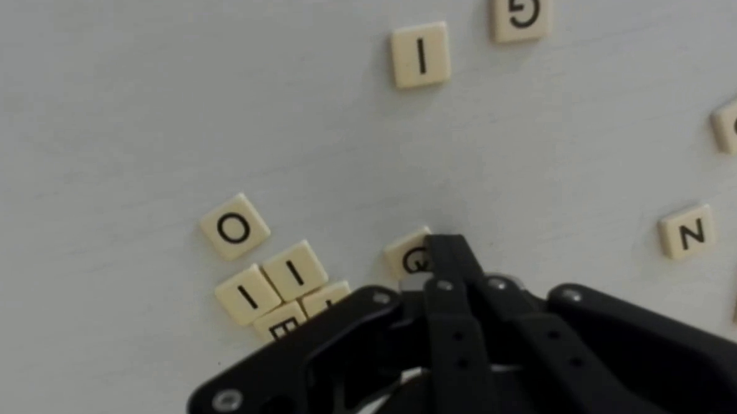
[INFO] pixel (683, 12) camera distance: 159 millimeters.
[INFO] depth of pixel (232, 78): 147 millimeters.
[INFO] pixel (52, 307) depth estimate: 164 millimeters.
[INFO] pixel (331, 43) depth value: 148 millimeters.
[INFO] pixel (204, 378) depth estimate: 180 millimeters.
